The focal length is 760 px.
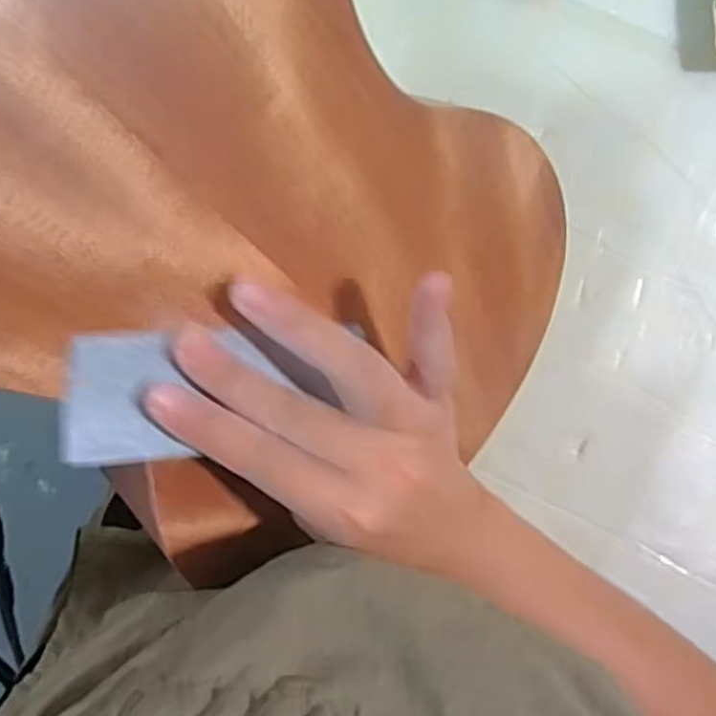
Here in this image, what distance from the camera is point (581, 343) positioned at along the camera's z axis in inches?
17.10

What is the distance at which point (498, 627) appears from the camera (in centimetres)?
24.9

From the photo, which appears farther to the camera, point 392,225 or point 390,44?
point 390,44

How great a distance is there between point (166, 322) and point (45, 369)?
39 mm

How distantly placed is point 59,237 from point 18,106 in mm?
38

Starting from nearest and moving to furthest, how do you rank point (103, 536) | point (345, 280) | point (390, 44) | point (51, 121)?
point (51, 121) < point (345, 280) < point (103, 536) < point (390, 44)

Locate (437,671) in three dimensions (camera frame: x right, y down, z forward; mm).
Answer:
(22, 85, 212)

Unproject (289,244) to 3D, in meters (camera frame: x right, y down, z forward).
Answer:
(-0.024, -0.040, 0.260)

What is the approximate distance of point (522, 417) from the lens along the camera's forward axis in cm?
43.9

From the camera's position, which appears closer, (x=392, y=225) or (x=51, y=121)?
(x=51, y=121)

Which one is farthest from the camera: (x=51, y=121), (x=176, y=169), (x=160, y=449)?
(x=160, y=449)

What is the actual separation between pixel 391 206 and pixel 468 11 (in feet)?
0.66

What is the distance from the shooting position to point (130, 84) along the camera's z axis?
0.21 m

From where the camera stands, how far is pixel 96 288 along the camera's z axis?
0.23m

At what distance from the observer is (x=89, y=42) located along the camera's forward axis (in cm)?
20.1

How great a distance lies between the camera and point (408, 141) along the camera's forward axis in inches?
10.91

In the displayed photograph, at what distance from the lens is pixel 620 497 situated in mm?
439

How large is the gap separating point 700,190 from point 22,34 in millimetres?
360

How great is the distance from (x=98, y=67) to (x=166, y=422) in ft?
0.36

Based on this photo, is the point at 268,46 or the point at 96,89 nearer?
the point at 96,89

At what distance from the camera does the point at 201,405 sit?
0.25m

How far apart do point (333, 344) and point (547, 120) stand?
24.5 centimetres

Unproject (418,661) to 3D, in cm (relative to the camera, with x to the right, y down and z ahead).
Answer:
(1.7, 8.4, 21.6)
